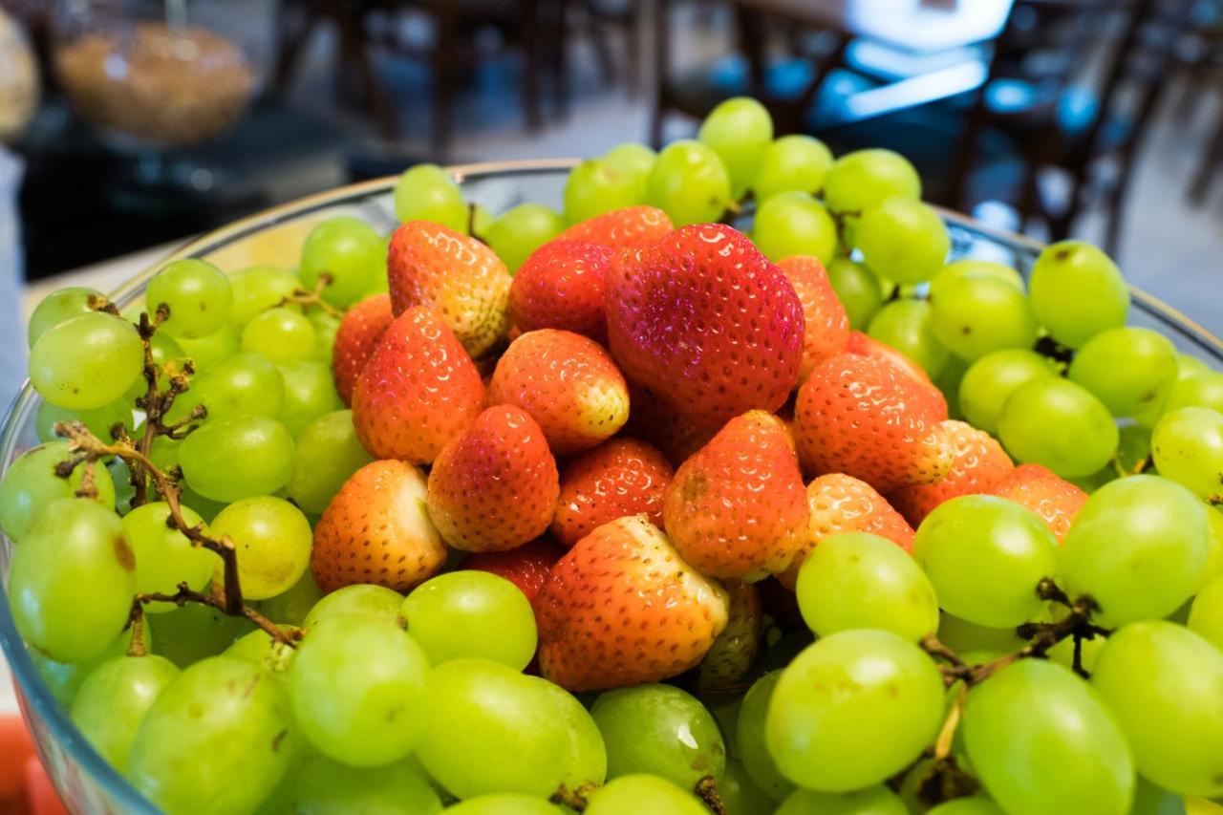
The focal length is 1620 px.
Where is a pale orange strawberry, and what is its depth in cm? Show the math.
Position in the image: (627, 611)
Endpoints: (541, 640), (715, 582)
Size in pixels = √((715 − 541)² + (640 − 582)²) = 183 px
Physical size ≈ 3.3 cm
Distance = focal length × physical size / size in pixels = 1620 × 3.3 / 183 = 29.2 cm
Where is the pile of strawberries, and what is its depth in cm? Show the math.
Position in the image: (630, 434)
Endpoints: (354, 421), (1083, 495)
Size in pixels = √((1083 − 354)² + (495 − 421)²) = 733 px
Physical size ≈ 14.2 cm
Distance = focal length × physical size / size in pixels = 1620 × 14.2 / 733 = 31.4 cm
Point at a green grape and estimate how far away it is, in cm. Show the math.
Position in the image: (854, 710)
Endpoints: (773, 758), (933, 662)
Size in pixels = √((933 − 773)² + (758 − 662)²) = 187 px
Physical size ≈ 2.9 cm
Distance = focal length × physical size / size in pixels = 1620 × 2.9 / 187 = 25.1 cm
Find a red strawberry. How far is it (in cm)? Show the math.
Position in the image: (704, 325)
Endpoints: (621, 253), (787, 396)
Size in pixels = √((787 − 621)² + (396 − 253)²) = 219 px
Physical size ≈ 4.2 cm
Distance = focal length × physical size / size in pixels = 1620 × 4.2 / 219 = 31.1 cm
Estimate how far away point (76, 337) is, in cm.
30.2
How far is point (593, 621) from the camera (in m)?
0.291
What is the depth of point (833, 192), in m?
0.400
